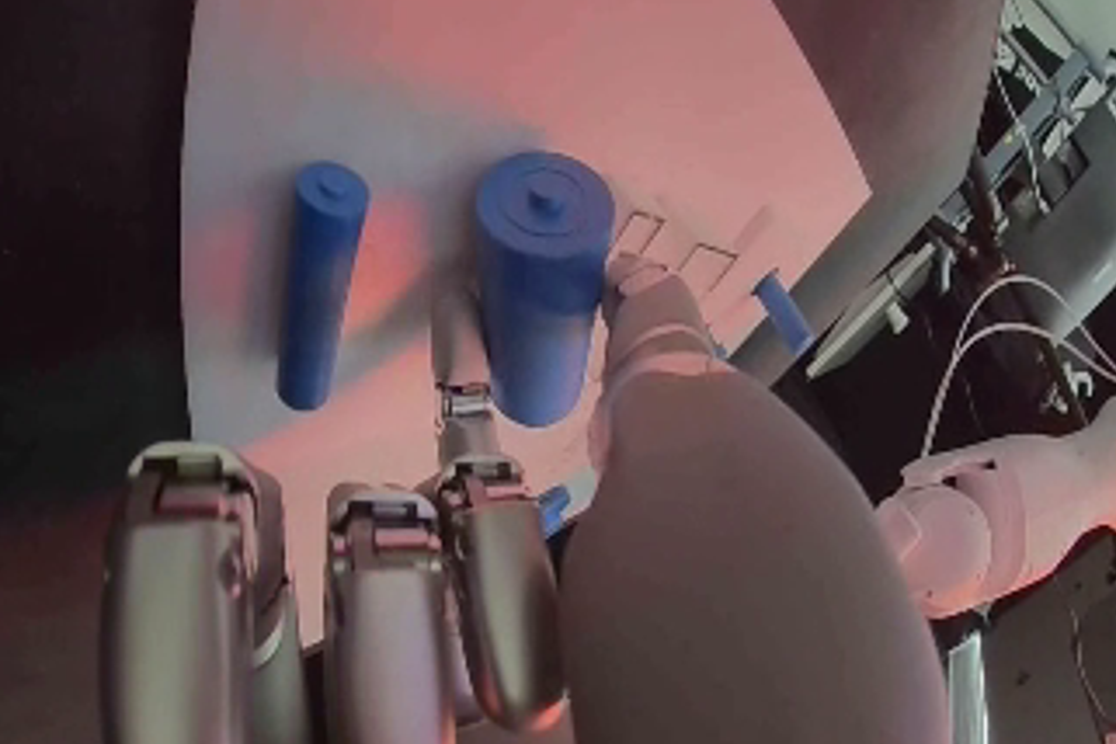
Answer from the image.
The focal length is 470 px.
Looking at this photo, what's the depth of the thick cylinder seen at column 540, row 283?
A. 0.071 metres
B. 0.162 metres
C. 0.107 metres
C.

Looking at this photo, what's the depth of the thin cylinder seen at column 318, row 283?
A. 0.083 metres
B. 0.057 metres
A.

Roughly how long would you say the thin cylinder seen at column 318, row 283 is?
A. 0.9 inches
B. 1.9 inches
B.

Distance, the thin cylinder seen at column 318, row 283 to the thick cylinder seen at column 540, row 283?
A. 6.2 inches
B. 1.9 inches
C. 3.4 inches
B.

